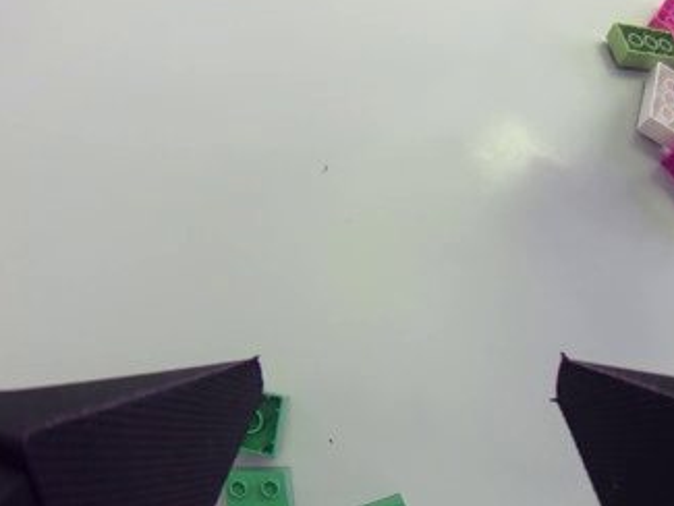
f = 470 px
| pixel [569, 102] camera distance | 28.7 cm |
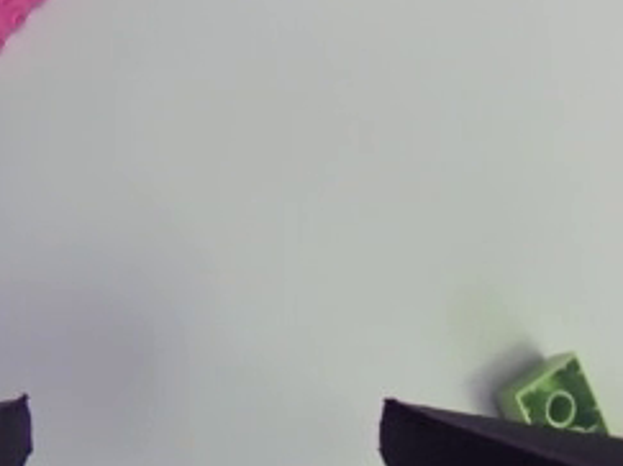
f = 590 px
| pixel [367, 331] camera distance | 21.6 cm |
